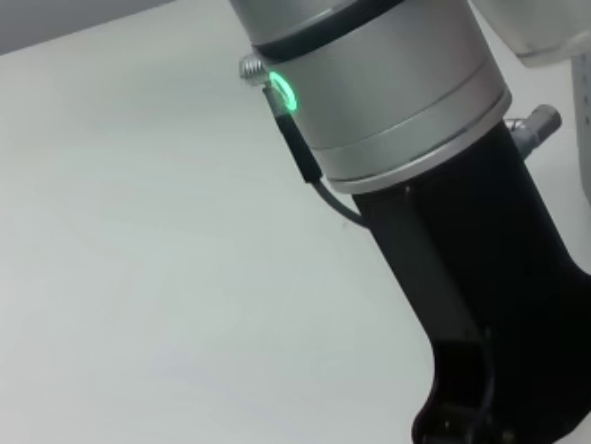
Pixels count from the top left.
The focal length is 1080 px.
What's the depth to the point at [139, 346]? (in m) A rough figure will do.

0.50

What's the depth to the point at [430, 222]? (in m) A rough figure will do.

0.26

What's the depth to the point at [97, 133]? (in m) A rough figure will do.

0.65

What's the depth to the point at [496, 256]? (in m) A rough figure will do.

0.27

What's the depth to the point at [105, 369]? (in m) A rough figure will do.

0.50

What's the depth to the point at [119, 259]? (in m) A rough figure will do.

0.56

